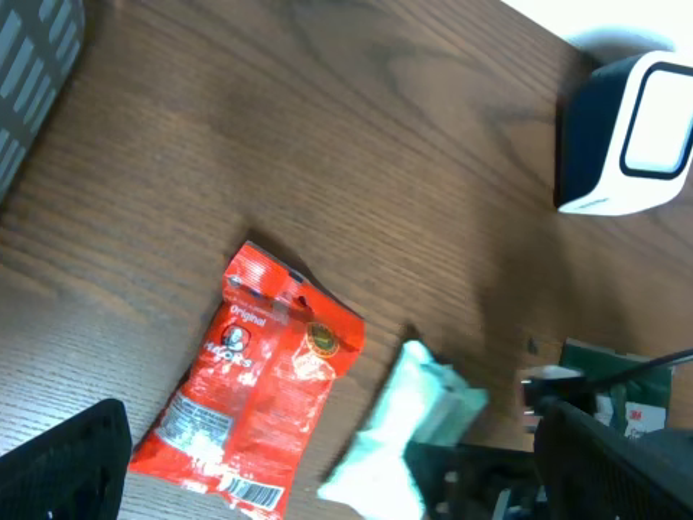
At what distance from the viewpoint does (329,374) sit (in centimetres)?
31.9

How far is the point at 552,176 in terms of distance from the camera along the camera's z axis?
1.407ft

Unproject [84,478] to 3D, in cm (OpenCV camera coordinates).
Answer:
(-4.5, 3.8, 7.8)

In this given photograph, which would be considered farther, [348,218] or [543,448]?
[348,218]

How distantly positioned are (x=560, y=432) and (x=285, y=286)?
0.248 meters

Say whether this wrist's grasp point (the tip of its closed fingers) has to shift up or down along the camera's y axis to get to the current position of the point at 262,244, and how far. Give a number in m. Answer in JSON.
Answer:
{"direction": "up", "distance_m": 0.045}

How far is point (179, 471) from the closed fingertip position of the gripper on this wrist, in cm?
24.3

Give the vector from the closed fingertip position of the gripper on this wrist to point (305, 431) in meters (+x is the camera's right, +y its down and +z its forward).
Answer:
(-0.023, 0.081, 0.219)

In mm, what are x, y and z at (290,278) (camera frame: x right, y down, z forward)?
(-39, 12, 324)

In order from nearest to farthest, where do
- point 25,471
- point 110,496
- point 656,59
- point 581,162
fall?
point 25,471 < point 110,496 < point 656,59 < point 581,162

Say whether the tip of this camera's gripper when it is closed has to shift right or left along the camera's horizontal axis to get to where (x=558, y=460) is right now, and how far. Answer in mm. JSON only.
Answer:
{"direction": "right", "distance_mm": 44}

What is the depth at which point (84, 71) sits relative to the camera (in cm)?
29.9

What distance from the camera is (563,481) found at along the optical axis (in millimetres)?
86

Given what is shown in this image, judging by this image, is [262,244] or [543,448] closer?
[543,448]

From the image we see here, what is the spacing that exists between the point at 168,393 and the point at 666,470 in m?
0.305

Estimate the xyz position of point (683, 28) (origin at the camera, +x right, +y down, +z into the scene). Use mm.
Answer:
(275, -189, 389)

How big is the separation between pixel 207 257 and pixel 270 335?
2.88 inches

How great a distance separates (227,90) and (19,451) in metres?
0.305

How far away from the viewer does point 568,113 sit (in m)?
0.418

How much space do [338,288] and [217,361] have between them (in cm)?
10.8

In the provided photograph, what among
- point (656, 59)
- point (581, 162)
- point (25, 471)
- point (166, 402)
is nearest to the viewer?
point (25, 471)

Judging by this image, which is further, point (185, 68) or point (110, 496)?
point (185, 68)

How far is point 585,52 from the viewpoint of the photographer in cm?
44.5

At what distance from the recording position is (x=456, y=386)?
0.381m

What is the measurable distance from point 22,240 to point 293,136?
0.193m

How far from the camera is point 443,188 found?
39.0cm

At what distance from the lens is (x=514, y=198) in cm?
41.4
